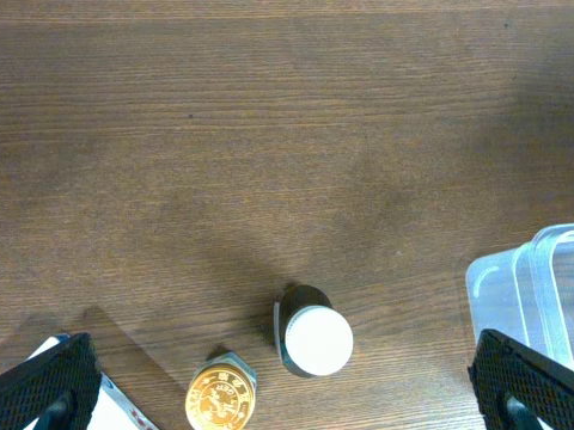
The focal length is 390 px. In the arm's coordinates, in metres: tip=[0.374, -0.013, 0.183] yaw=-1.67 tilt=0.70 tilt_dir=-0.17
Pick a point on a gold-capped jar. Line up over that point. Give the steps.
Gold-capped jar: at (220, 401)
Where the gripper would land: (270, 324)
Offset right in the image: about -0.028 m
Offset up in the image: about -0.042 m
Image right, in the arm's axes = (cos(yaw), sin(yaw)) = (cos(-1.67), sin(-1.67)) = (-0.099, -0.995)
Image up, in the arm's axes = (-sin(yaw), cos(yaw)) = (0.995, -0.099)
Move = offset right * image right + offset up * image up = -0.028 * (-0.099, -0.995) + (-0.042) * (0.995, -0.099) = (-0.039, 0.032) m
New position = tip + move = (0.374, -0.013) + (-0.039, 0.032) = (0.335, 0.019) m
Distance to move = sqrt((-0.039)^2 + 0.032^2) = 0.050 m
Lined up to begin with (within 0.02 m)? 0.050 >= 0.02, so no
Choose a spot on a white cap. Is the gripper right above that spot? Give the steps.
White cap: at (318, 332)
Where the gripper would land: (270, 324)
Offset right in the image: about 0.020 m
Offset up in the image: about 0.000 m
Image right, in the arm's axes = (cos(yaw), sin(yaw)) = (cos(-1.67), sin(-1.67)) = (-0.099, -0.995)
Image up, in the arm's axes = (-sin(yaw), cos(yaw)) = (0.995, -0.099)
Move = offset right * image right + offset up * image up = 0.020 * (-0.099, -0.995) + 0.000 * (0.995, -0.099) = (-0.002, -0.020) m
New position = tip + move = (0.374, -0.013) + (-0.002, -0.020) = (0.372, -0.033) m
Distance to move = sqrt((-0.002)^2 + (-0.020)^2) = 0.02010 m
Lined up (within 0.02 m)? 0.02010 >= 0.02, so no
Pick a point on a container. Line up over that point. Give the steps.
Container: at (571, 292)
Where the gripper would land: (270, 324)
Offset right in the image: about 0.237 m
Offset up in the image: about 0.026 m
Image right, in the arm's axes = (cos(yaw), sin(yaw)) = (cos(-1.67), sin(-1.67)) = (-0.099, -0.995)
Image up, in the arm's axes = (-sin(yaw), cos(yaw)) = (0.995, -0.099)
Move = offset right * image right + offset up * image up = 0.237 * (-0.099, -0.995) + 0.026 * (0.995, -0.099) = (0.002, -0.238) m
New position = tip + move = (0.374, -0.013) + (0.002, -0.238) = (0.376, -0.251) m
Distance to move = sqrt(0.002^2 + (-0.238)^2) = 0.238 m
Lined up to begin with (within 0.02 m)? 0.238 >= 0.02, so no
